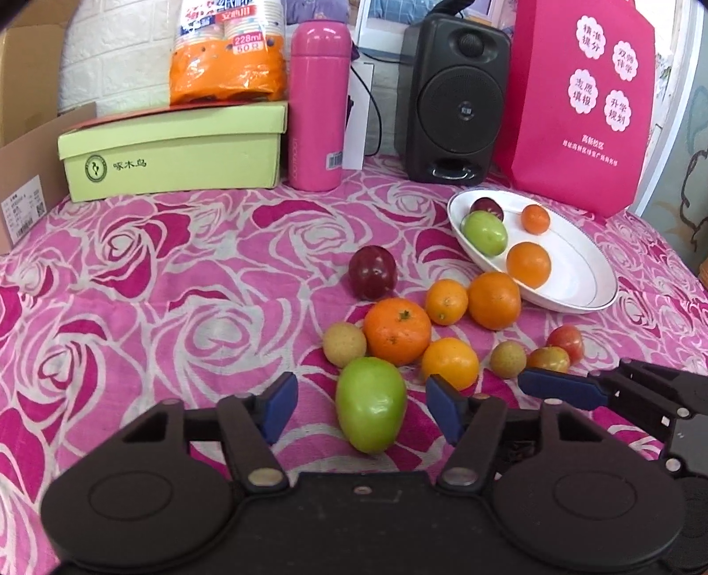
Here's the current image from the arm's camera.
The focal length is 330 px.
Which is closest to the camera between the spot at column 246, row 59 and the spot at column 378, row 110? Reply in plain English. The spot at column 246, row 59.
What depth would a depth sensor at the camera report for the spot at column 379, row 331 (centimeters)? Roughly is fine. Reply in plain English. About 18 centimetres from the camera.
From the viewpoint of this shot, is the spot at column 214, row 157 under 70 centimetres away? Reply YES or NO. YES
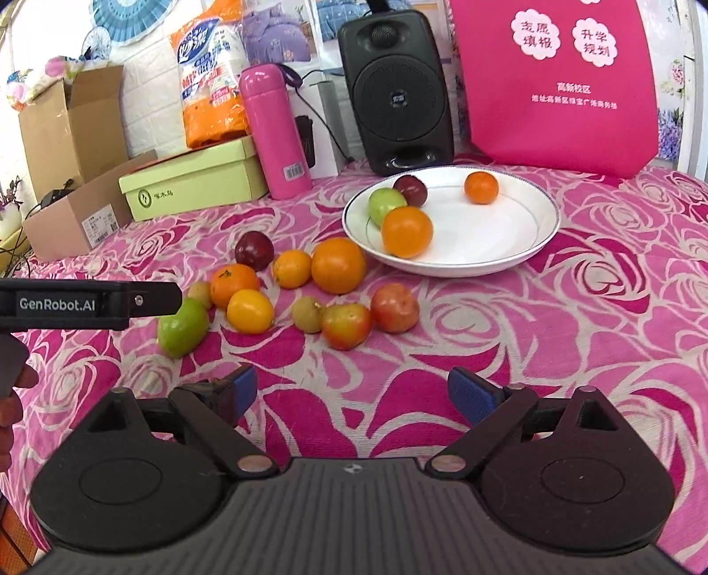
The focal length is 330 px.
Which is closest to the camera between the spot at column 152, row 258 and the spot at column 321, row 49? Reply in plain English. The spot at column 152, row 258.
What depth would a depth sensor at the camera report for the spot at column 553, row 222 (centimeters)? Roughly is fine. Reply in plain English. About 24 centimetres from the camera.
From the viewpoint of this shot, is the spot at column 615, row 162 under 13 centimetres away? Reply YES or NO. NO
